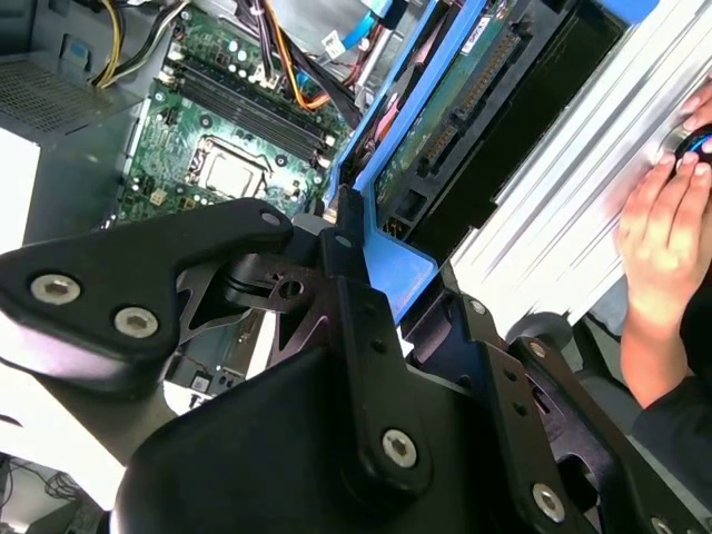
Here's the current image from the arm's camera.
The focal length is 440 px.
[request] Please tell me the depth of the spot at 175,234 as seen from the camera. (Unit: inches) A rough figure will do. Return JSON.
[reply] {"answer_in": 3}
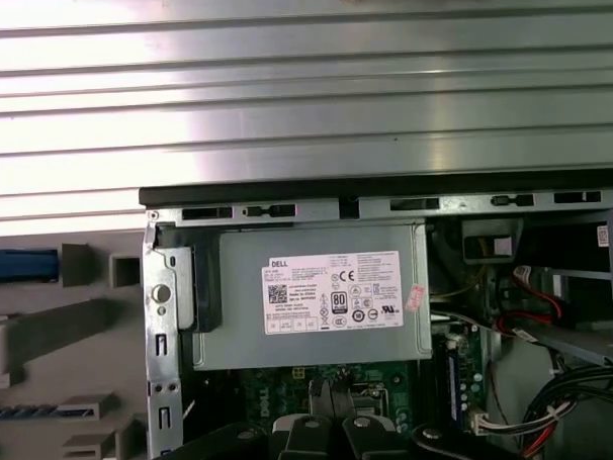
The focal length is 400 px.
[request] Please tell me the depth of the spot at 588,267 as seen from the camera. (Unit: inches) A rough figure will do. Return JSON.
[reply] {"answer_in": 10}
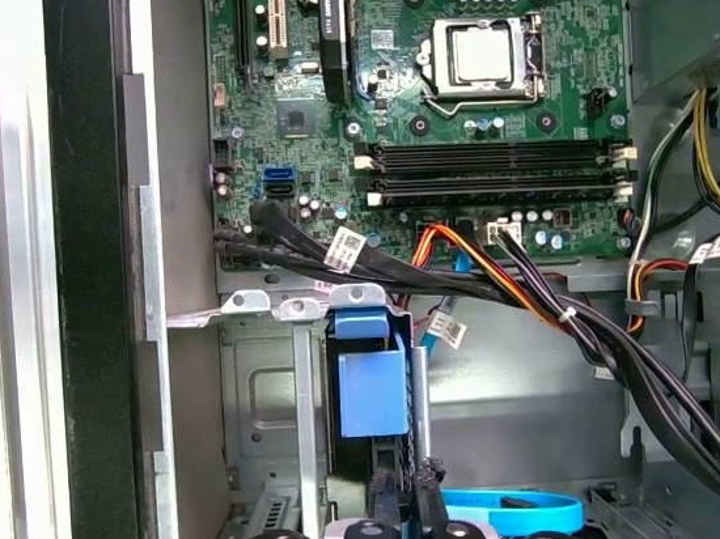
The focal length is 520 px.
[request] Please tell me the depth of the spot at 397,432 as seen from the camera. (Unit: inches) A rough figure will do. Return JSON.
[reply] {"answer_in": 6}
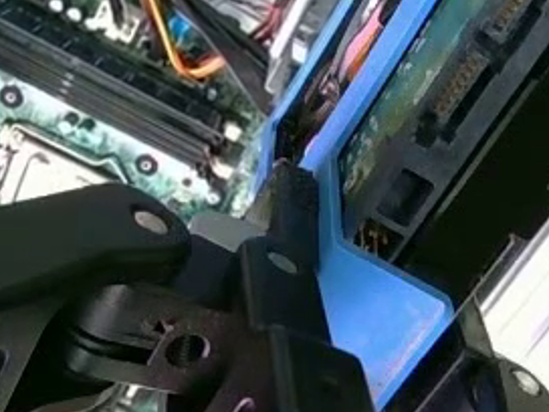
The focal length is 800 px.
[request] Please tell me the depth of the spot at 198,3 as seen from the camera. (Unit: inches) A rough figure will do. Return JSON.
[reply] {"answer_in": 14}
